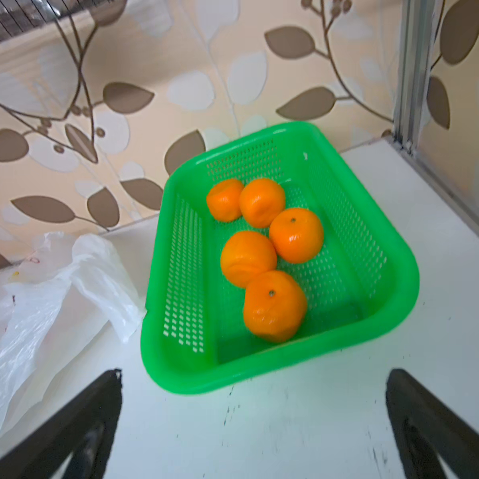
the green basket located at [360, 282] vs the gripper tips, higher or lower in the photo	higher
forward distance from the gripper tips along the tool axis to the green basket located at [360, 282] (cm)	20.5
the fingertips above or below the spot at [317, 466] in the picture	above
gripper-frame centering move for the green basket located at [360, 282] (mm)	right 130, down 105
